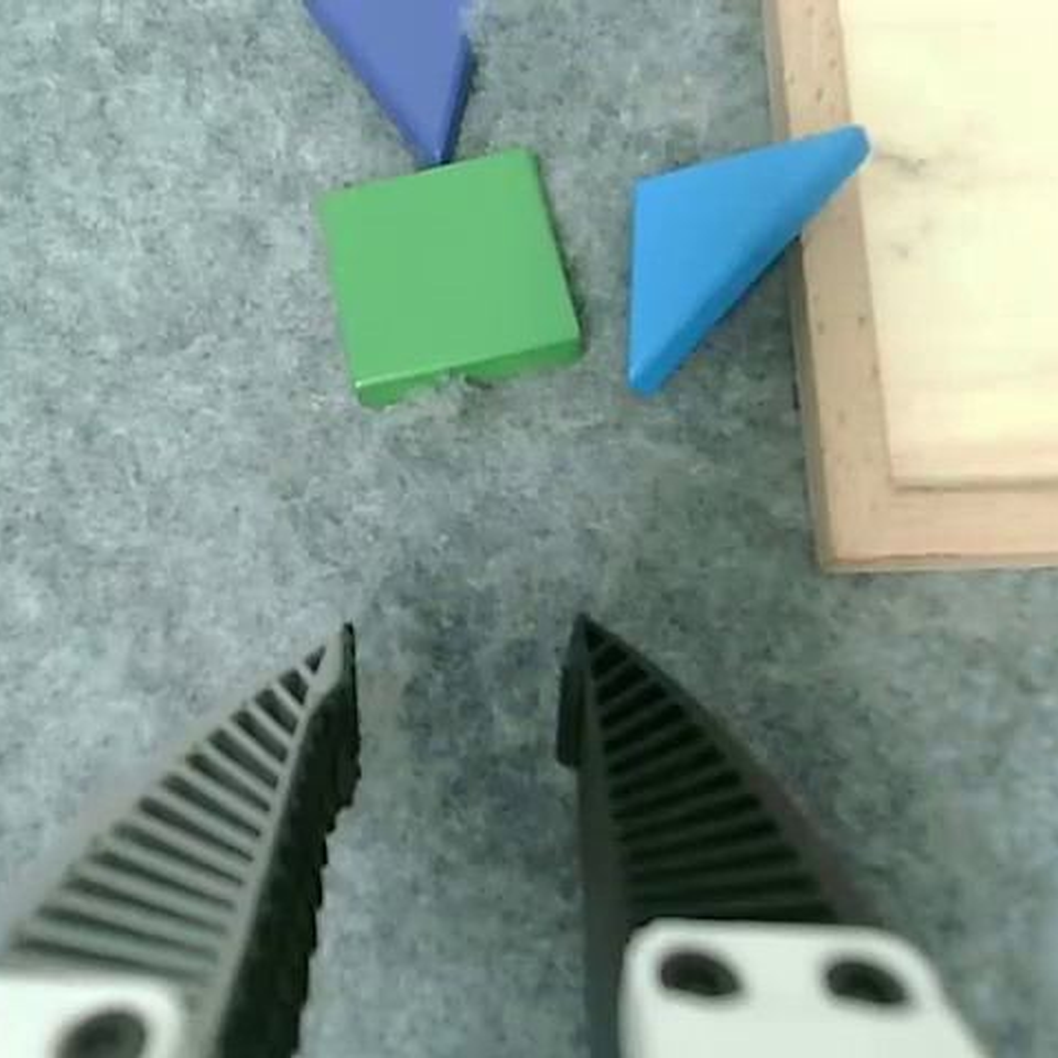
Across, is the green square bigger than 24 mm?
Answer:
yes
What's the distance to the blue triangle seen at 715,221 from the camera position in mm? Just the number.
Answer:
147
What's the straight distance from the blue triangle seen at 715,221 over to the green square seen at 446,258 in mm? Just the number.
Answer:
41
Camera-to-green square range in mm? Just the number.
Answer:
155
